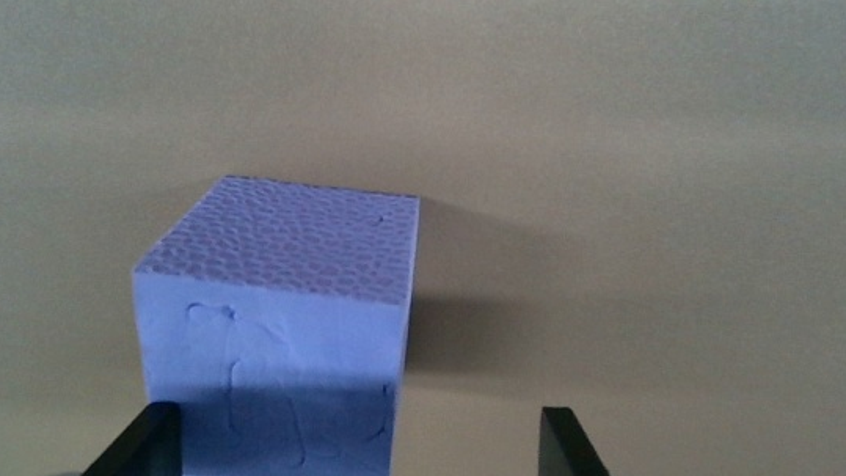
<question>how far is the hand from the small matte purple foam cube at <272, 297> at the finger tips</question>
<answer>60 millimeters</answer>
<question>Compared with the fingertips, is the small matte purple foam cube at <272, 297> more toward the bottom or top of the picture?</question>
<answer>top</answer>
